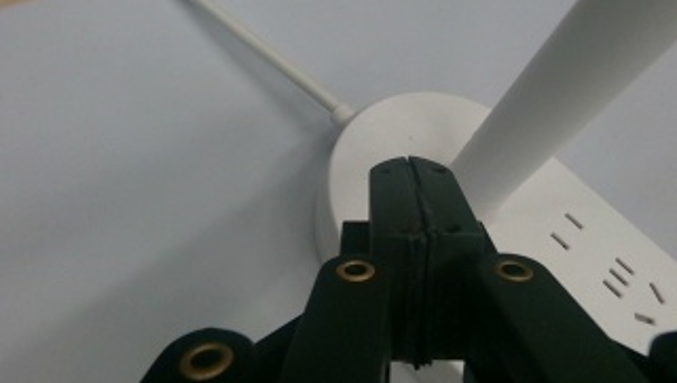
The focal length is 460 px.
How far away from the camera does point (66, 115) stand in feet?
0.60

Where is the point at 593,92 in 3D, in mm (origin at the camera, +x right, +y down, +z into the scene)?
(59, -23, 102)

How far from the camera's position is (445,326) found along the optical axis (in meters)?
0.08

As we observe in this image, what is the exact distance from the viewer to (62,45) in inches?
7.81

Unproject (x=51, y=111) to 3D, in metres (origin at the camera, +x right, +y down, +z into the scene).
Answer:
(-0.111, -0.032, 0.183)

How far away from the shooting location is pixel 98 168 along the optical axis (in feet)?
0.58

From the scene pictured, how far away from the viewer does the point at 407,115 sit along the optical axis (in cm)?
18.0

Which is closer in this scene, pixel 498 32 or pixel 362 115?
pixel 362 115

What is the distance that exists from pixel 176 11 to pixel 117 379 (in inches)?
6.43

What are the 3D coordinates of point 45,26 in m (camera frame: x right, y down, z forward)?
(-0.127, -0.072, 0.202)

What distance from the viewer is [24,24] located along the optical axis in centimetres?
19.9

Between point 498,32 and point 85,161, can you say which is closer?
point 85,161

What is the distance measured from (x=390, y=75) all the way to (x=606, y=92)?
14.1 centimetres

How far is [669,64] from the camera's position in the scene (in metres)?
0.29

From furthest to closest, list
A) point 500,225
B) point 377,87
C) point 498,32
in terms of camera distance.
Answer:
point 498,32 → point 377,87 → point 500,225

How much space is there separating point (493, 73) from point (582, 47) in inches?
6.34

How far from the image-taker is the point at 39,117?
7.11 inches

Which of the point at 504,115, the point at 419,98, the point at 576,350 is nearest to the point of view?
the point at 576,350

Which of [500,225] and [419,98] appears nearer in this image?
[500,225]

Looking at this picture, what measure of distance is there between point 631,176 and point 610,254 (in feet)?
0.30

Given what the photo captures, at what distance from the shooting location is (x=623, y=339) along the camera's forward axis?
0.15 m

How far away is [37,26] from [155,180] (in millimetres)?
93
